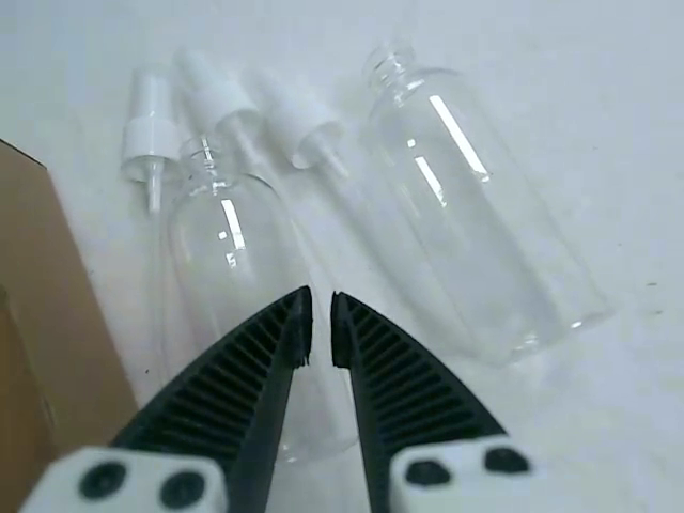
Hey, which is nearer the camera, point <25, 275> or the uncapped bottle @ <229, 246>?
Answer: Point <25, 275>
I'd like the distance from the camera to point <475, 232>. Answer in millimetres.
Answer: Roughly 179 mm
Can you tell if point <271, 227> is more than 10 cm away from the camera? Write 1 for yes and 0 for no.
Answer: 1
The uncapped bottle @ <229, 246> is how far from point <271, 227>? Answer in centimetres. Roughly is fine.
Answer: Roughly 2 cm
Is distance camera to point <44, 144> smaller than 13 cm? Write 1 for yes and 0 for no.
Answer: 0
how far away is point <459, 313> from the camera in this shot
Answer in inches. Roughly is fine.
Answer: Roughly 7 in
